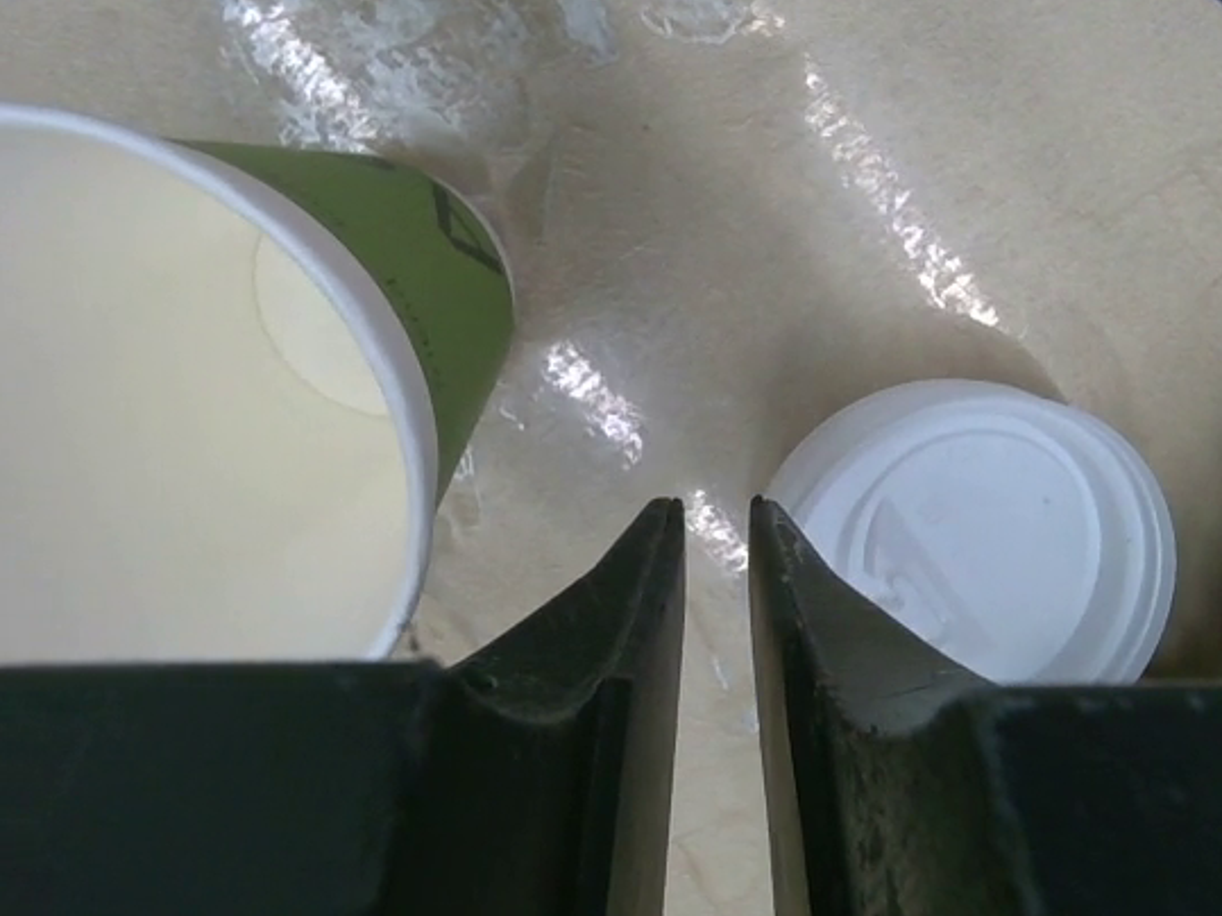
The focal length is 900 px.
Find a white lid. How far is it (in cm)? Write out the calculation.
Position in the image: (994, 515)
Opposite edges: (851, 409), (1157, 639)
Apparent size = √((1157 - 851)² + (639 - 409)²) = 383 px
True size ≈ 8.8 cm
Distance = focal length × true size / apparent size = 900 × 8.8 / 383 = 20.7 cm
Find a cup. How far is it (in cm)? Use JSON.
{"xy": [243, 341], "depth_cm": 20.3}
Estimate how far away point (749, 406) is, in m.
0.223
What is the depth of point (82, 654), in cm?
13.5
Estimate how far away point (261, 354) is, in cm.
20.9
